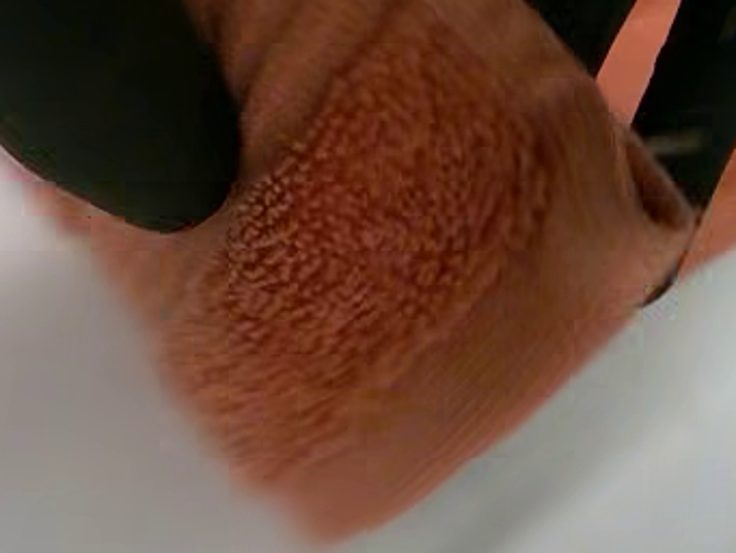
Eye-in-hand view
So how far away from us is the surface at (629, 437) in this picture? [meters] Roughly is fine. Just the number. 0.22
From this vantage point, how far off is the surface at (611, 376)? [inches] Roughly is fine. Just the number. 9
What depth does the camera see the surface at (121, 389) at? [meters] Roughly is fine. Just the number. 0.19
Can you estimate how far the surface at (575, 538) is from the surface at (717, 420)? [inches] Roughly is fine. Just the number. 2
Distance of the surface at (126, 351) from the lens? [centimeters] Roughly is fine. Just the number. 19
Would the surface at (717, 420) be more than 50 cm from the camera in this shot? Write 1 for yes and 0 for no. 0
